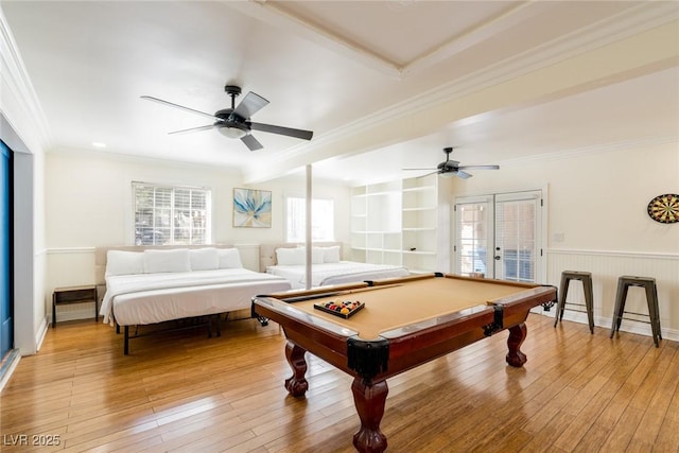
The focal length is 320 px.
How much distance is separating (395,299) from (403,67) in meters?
1.76

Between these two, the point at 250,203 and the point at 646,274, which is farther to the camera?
the point at 250,203

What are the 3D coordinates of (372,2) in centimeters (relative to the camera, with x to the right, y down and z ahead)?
(18, -118, 169)

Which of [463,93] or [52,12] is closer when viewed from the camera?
[52,12]

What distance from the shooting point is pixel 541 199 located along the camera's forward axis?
16.4 feet

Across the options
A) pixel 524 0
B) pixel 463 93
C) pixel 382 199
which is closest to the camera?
pixel 524 0

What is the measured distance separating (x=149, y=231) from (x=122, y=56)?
3804 mm

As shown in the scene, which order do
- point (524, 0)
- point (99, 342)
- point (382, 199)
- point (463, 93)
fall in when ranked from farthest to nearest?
point (382, 199), point (99, 342), point (463, 93), point (524, 0)

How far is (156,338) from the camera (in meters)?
3.81

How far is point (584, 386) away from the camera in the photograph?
2658mm

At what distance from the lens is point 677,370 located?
118 inches

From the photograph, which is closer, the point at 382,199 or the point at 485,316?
the point at 485,316

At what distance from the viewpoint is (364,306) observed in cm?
228

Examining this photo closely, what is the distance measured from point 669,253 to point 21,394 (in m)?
6.73

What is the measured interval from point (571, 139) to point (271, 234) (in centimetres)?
523

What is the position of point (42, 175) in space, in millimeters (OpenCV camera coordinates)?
(-3949, -678, 4270)

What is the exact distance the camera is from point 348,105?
10.00 ft

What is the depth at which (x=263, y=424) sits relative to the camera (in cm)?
213

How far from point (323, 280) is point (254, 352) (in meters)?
1.61

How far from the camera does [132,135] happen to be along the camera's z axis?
4.03 metres

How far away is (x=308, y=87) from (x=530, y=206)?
4.22 metres

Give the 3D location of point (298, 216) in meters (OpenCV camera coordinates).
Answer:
(-0.90, -0.21, 7.04)

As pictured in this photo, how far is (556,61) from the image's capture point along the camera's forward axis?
2.07 meters
